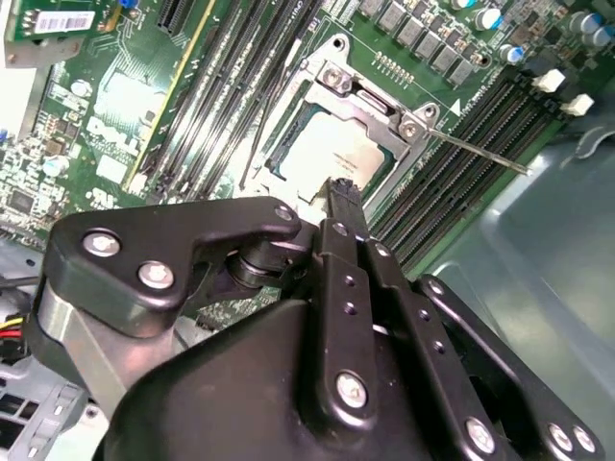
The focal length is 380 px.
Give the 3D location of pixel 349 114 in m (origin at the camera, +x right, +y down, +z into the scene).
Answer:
(0.020, -0.054, 0.181)

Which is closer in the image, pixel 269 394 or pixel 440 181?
pixel 269 394

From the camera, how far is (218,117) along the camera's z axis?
18.6 centimetres

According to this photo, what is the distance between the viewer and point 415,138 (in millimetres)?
191

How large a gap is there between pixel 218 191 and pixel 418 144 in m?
0.11

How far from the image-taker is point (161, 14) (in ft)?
0.52

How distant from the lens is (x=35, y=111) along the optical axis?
0.18 meters

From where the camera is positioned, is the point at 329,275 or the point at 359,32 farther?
the point at 359,32

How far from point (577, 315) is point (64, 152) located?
0.812ft

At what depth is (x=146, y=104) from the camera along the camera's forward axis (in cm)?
18.5

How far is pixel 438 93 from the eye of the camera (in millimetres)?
184

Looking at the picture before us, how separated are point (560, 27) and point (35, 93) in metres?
0.24

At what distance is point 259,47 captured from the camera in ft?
0.56

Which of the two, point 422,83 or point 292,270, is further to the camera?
point 422,83

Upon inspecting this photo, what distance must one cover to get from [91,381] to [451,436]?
64 mm

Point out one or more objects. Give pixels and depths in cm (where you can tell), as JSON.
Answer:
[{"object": "thin metal locking lever", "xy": [480, 153]}, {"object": "cpu", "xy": [332, 158], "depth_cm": 19.2}]

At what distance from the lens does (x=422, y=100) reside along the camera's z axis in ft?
0.61

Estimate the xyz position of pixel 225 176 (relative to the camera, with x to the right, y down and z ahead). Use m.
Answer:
(-0.043, -0.028, 0.202)
